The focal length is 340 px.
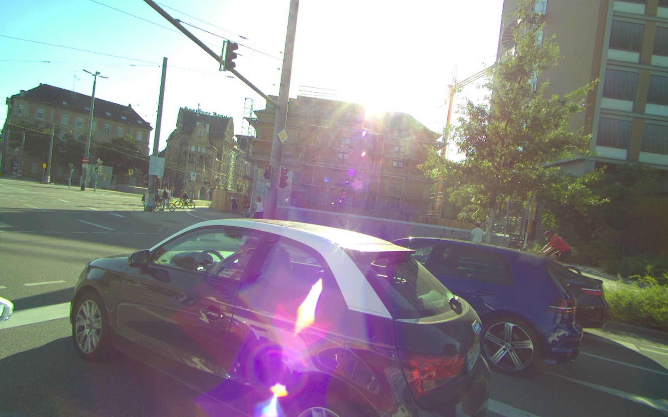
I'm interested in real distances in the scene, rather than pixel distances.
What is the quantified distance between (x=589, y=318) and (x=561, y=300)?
104 inches

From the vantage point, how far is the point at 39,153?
214ft

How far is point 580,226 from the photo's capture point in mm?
24292

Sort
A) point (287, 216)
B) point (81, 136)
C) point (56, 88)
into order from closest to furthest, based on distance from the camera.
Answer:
point (287, 216), point (81, 136), point (56, 88)

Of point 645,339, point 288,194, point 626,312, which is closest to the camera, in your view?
point 645,339

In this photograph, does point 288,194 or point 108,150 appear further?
point 108,150

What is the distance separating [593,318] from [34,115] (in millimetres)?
94566

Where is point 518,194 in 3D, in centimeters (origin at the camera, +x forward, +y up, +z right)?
(923, 62, 493)

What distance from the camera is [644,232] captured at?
24611 millimetres

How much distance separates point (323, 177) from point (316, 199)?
8.03ft

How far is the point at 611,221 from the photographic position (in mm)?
21870

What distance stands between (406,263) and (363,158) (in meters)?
35.6

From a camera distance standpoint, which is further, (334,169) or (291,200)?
(334,169)

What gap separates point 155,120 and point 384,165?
22.9 m

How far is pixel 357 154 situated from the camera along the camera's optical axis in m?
36.2

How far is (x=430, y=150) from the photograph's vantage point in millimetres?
10148

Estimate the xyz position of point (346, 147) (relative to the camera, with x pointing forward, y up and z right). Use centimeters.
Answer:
(4347, 852, 138)

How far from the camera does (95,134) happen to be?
77.7 meters

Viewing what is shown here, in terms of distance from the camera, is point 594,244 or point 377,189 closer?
point 594,244

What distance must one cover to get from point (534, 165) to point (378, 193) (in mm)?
27513

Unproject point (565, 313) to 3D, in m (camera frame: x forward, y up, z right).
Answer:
(3.87, -1.03, 2.59)

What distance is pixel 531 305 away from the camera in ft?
13.0

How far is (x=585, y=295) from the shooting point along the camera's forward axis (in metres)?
5.87
